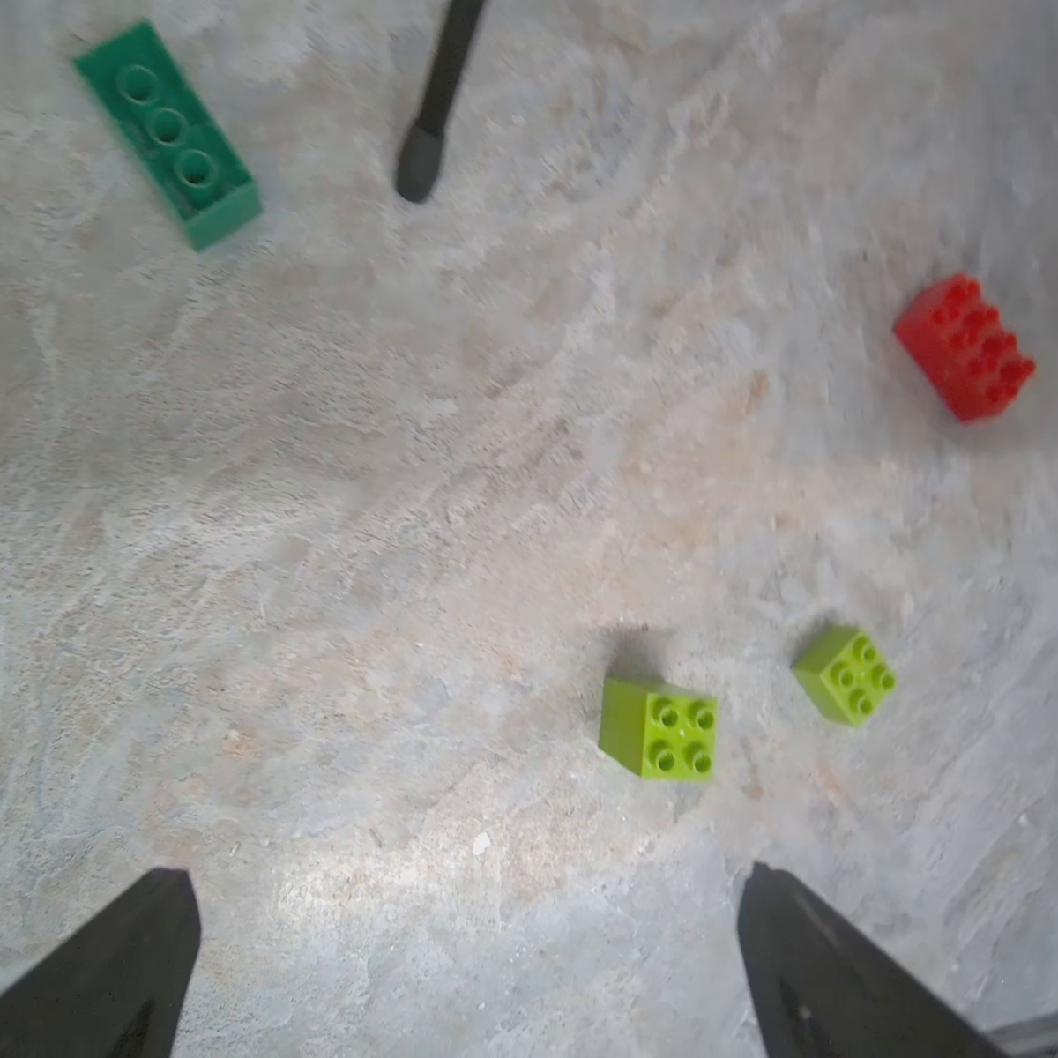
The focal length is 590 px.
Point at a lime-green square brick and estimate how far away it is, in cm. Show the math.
Location: (656, 721)
Endpoints: (601, 724), (714, 738)
Size in the image = √((714 − 601)² + (738 − 724)²) = 114 px
Physical size ≈ 4.5 cm
Distance from the camera = focal length × physical size / size in the image = 590 × 4.5 / 114 = 23.3 cm
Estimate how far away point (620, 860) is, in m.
0.266
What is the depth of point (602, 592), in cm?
26.2
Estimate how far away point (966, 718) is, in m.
0.309
